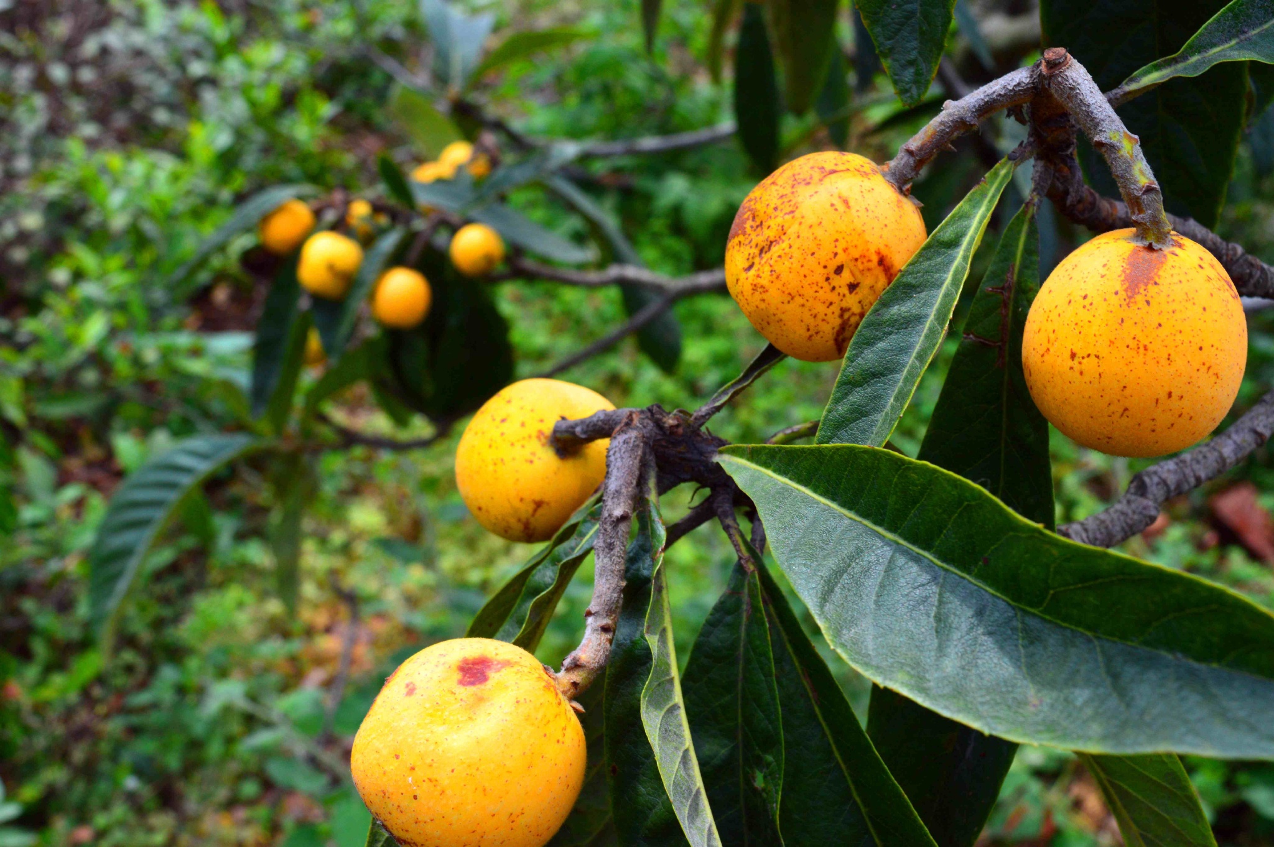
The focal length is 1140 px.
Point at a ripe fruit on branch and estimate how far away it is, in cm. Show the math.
Location: (1134, 344)
Opposite edges: (1037, 405), (1231, 283)
Span in pixels = √((1231 − 1037)² + (405 − 283)²) = 229 px
Actual span ≈ 3.9 cm
Depth = focal length × actual span ÷ span in pixels = 1140 × 3.9 ÷ 229 = 19.4 cm
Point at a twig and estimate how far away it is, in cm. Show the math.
Location: (608, 556)
Opposite edges: (577, 696), (639, 420)
Span in pixels = √((639 − 577)² + (696 − 420)²) = 283 px
Actual span ≈ 5.3 cm
Depth = focal length × actual span ÷ span in pixels = 1140 × 5.3 ÷ 283 = 21.3 cm
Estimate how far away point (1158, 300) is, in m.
0.189
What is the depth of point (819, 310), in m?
0.214
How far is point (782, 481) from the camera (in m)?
0.210
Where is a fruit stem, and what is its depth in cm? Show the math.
Location: (1108, 142)
Opposite edges: (1050, 47), (1170, 244)
Span in pixels = √((1170 − 1050)² + (244 − 47)²) = 231 px
Actual span ≈ 3.9 cm
Depth = focal length × actual span ÷ span in pixels = 1140 × 3.9 ÷ 231 = 19.2 cm
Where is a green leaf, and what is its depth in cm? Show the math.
Location: (909, 323)
Opposite edges: (840, 442), (1003, 160)
Span in pixels = √((1003 − 840)² + (442 − 160)²) = 326 px
Actual span ≈ 5.8 cm
Depth = focal length × actual span ÷ span in pixels = 1140 × 5.8 ÷ 326 = 20.3 cm
